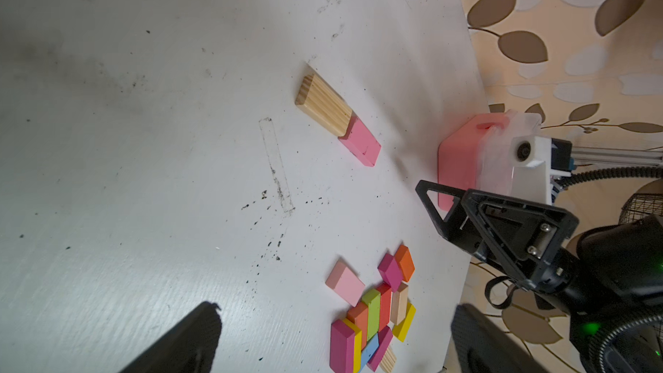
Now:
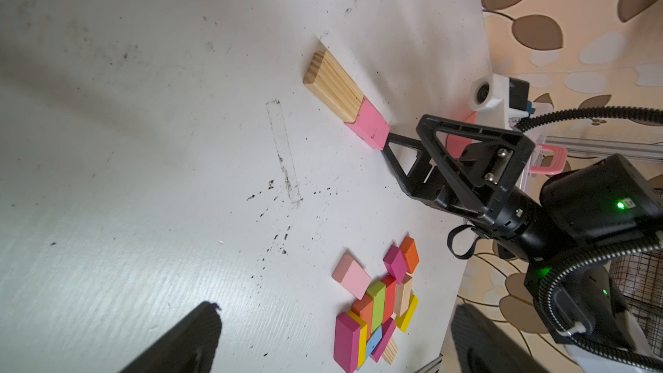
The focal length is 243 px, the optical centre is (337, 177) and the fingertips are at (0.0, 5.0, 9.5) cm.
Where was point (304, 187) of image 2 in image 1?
[296, 196]
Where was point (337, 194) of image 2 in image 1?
[329, 203]
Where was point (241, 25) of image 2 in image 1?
[236, 53]
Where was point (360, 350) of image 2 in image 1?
[355, 357]
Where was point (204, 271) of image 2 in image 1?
[202, 276]
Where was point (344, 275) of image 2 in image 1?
[337, 282]
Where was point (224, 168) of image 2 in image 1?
[219, 180]
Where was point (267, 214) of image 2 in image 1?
[261, 222]
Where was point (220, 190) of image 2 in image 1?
[216, 200]
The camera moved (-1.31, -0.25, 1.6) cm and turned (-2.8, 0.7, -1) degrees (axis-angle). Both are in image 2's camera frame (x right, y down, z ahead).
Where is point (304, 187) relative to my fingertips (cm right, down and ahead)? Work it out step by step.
Same point in image 1: (296, 196)
Lens distortion: small
Corrected for the turn = (296, 196) rotated by (2.8, -0.7, 1) degrees = (293, 183)
Disparity in x = 293 − 304 = -11 px
Pixels from centre = 293 − 337 = -44 px
Depth = (focal length × move right − pixels from centre × move ahead) / disparity = (243 × (-1.31) − (-44) × 1.6) / (-11) = (-318.33 − (-70.4)) / (-11) = -247.93 / (-11) = 22.5 cm
Right of the camera = (x − centre x) × depth / focal length = (304 − 337) × 22.5 / 243 = -3.1 cm
Down from the camera = (y − centre y) × depth / focal length = (187 − 177) × 22.5 / 243 = 0.9 cm
Offset = (right, down, depth) − fingertips = (-3.1, 0.9, 22.5) − (0.0, 5.0, 9.5) = (-3.1, -4.1, 13.0) cm
Would the fingertips close on that exact spot? no
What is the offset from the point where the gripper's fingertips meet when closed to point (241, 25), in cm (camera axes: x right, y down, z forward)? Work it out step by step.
Same point in image 1: (236, 53)
Lens distortion: small
Corrected for the turn = (236, 53) rotated by (2.8, -0.7, 1) degrees = (232, 35)
Disparity in y = 35 − 25 = 10 px
Pixels from centre = 35 − 177 = -142 px
Depth = (focal length × move down − pixels from centre × move ahead) / disparity = (243 × (-0.25) − (-142) × 1.6) / 10 = (-60.75 − (-227.2)) / 10 = 166.45 / 10 = 16.6 cm
Right of the camera ≈ -6.6 cm
Down from the camera ≈ -9.7 cm
Offset = (right, down, depth) − fingertips = (-6.6, -9.7, 16.6) − (0.0, 5.0, 9.5) = (-6.6, -14.7, 7.1) cm
Would the fingertips close on that exact spot? no
